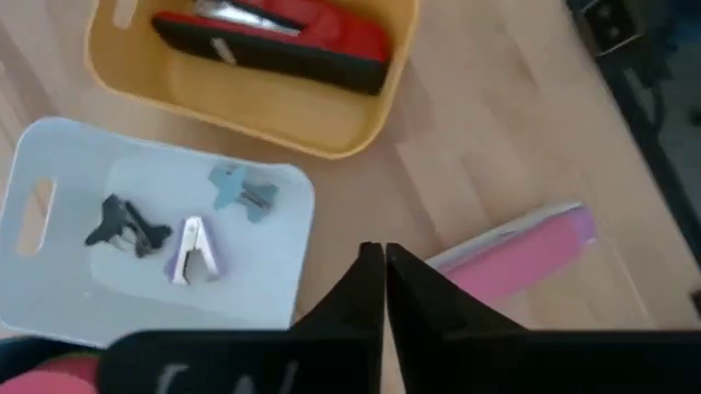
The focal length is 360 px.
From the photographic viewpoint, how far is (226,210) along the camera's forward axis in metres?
0.302

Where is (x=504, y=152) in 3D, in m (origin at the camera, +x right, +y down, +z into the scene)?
(0.133, -0.042, 0.311)

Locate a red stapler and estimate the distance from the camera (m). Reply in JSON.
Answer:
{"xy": [278, 35], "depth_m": 0.266}

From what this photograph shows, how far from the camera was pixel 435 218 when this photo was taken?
0.309m

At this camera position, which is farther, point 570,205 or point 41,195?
point 41,195

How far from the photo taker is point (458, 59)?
31.3 centimetres

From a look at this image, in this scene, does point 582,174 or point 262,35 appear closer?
point 262,35

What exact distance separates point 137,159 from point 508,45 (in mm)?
340

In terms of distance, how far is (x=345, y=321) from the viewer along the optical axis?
61 mm

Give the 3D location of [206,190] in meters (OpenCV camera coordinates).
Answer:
(-0.126, -0.008, 0.302)

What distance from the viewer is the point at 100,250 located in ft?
0.980

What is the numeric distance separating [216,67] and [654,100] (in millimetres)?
378

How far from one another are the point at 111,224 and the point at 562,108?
0.383m

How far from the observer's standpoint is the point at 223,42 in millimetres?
268

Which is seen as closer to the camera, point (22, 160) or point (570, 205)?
point (22, 160)

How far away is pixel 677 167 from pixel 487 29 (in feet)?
0.688

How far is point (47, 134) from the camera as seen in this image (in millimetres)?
234

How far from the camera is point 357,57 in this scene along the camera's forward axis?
0.264 metres
